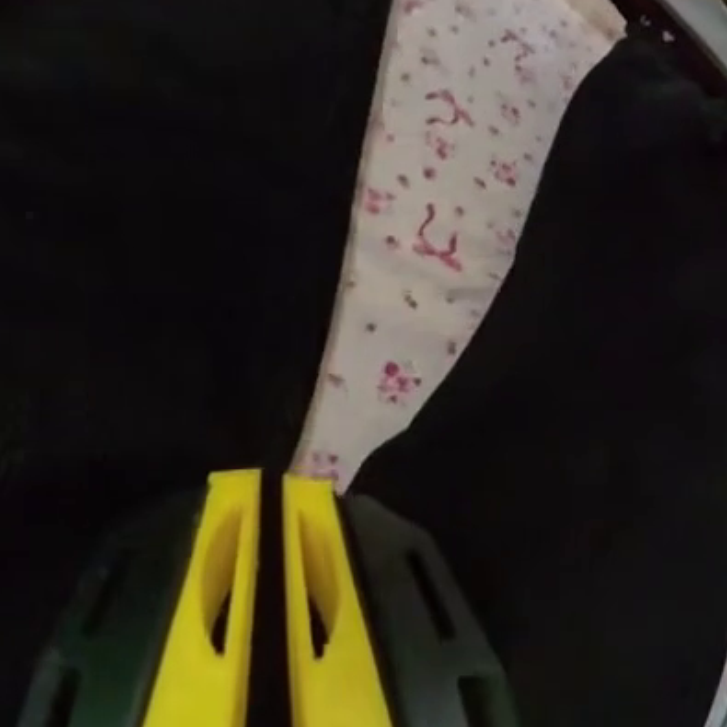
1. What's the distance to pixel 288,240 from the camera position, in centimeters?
Maybe 21.2 centimeters.
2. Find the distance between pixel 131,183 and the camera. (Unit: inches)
7.3 inches, roughly.
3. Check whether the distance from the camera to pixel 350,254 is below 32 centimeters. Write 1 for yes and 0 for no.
1
